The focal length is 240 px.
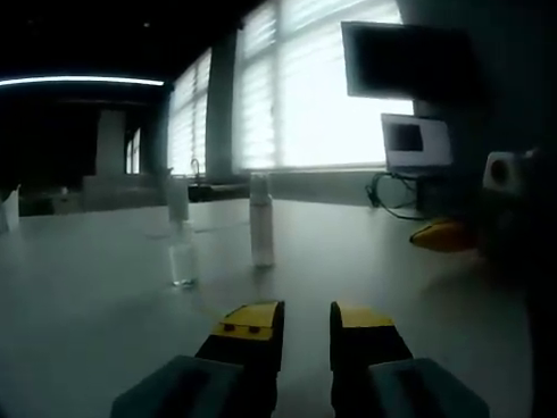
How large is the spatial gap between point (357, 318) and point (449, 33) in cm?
126.2

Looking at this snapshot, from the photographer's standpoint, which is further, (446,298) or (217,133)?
(217,133)

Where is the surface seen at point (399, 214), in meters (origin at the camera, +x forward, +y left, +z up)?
(0.693, -0.380, -0.019)

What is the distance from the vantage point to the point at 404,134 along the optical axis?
2.822 feet

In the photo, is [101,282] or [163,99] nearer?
[101,282]

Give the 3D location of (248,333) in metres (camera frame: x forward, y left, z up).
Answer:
(0.080, 0.012, -0.046)

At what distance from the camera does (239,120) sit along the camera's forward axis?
2.365 meters

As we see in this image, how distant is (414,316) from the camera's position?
16.5cm

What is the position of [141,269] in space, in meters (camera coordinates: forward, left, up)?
(0.288, 0.190, -0.085)

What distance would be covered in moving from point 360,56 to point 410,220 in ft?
2.272

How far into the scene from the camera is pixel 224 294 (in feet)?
0.769

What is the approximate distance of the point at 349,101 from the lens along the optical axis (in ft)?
4.595

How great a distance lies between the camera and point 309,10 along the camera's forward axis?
1532mm

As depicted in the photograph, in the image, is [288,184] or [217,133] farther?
[217,133]

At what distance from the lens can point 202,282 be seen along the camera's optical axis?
263 mm

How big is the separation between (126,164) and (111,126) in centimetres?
92.9

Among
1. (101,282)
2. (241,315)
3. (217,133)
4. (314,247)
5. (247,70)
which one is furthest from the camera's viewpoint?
(217,133)

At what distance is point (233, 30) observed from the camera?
7.767 ft

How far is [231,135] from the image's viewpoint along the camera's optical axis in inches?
94.95

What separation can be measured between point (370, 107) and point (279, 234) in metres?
1.171

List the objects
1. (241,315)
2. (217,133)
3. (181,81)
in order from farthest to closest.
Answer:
(181,81), (217,133), (241,315)

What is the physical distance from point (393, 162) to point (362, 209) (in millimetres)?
243

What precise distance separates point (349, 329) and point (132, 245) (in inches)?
17.51
